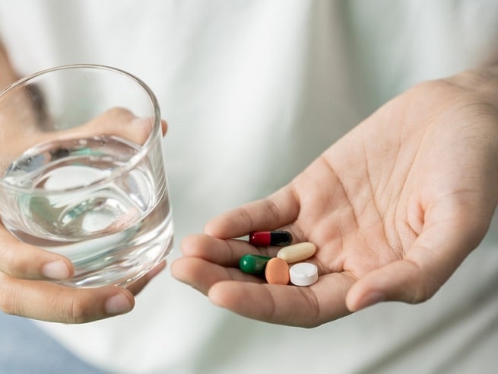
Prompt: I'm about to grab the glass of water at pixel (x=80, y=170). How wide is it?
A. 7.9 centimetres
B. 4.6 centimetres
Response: A.

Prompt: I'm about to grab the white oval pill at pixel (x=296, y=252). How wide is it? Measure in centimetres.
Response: 0.7 centimetres

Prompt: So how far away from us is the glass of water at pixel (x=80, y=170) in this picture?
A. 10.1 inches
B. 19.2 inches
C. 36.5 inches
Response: B.

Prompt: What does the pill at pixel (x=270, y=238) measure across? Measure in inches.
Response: 0.2 inches

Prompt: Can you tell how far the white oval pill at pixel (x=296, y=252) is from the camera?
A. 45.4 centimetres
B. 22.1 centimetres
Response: A.

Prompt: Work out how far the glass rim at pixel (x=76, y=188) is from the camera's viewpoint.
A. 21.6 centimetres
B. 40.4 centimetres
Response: B.

